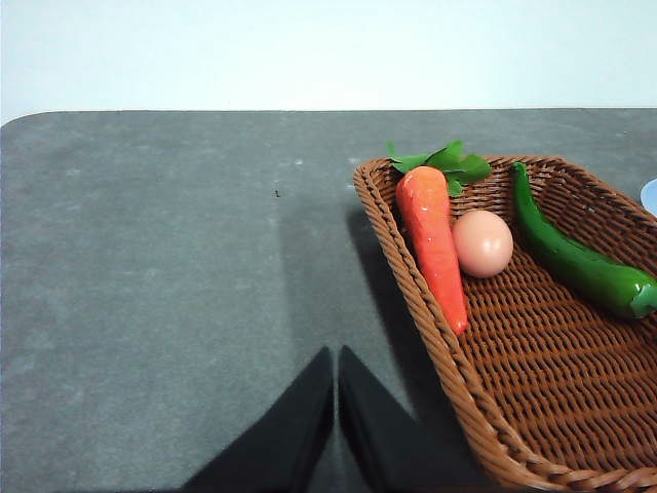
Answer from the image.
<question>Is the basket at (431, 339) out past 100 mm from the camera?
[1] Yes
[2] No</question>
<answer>1</answer>
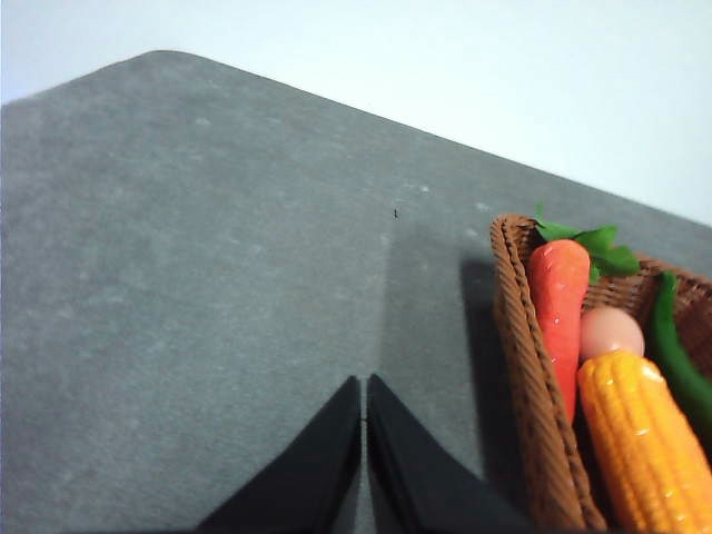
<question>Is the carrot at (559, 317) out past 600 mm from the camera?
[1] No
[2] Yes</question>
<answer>1</answer>
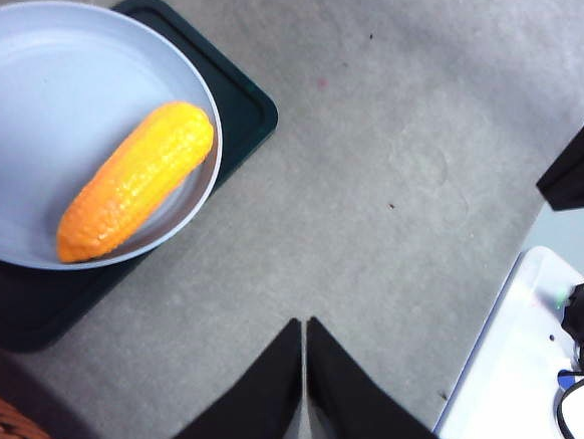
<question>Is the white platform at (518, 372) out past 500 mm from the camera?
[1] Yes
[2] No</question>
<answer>2</answer>
